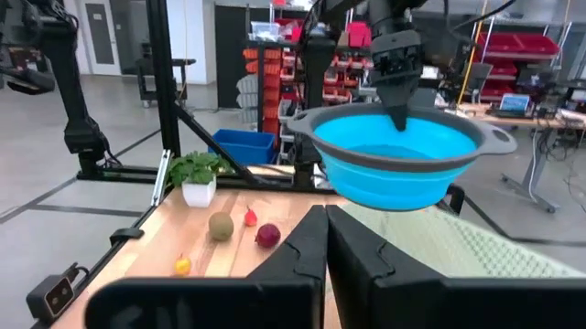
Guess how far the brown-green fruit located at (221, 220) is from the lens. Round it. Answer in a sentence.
It's about 61 centimetres away.

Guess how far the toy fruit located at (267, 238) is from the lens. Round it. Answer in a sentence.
It's about 59 centimetres away.

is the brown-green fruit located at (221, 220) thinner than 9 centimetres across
yes

